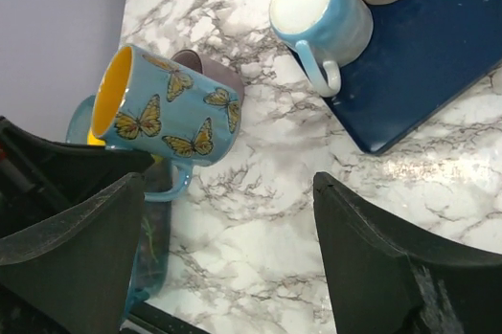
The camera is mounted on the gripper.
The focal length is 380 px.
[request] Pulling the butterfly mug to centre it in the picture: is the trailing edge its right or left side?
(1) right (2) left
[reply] (2) left
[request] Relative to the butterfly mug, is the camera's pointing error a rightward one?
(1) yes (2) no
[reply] (1) yes
